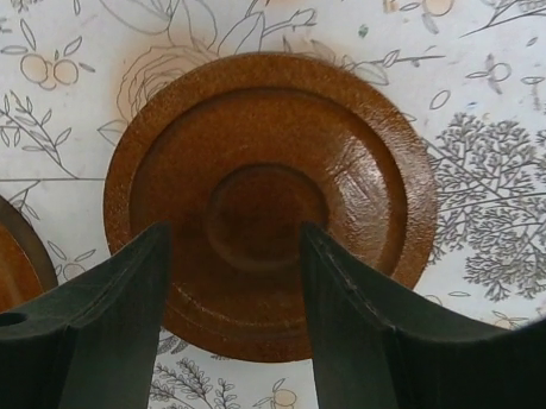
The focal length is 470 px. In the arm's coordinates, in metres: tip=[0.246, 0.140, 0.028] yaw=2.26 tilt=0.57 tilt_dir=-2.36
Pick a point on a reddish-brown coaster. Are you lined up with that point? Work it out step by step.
Reddish-brown coaster: pixel (263, 144)
Going straight down, the gripper lands at: (236, 219)
Error right in the picture ≈ 0.009 m
Error up in the picture ≈ 0.027 m
Picture right, in the arm's axes = (cos(yaw), sin(yaw)) = (cos(2.26), sin(2.26)) = (-0.636, 0.772)
Picture up, in the arm's axes = (-sin(yaw), cos(yaw)) = (-0.772, -0.636)
Move = error right × picture right + error up × picture up = 0.009 × (-0.636, 0.772) + 0.027 × (-0.772, -0.636) = (-0.027, -0.010) m
Target = tip + move = (0.246, 0.140) + (-0.027, -0.010) = (0.219, 0.130) m
Length of the move = √((-0.027)² + (-0.010)²) = 0.029 m
Lined up (within 0.02 m)? 0.029 ≥ 0.02, so no
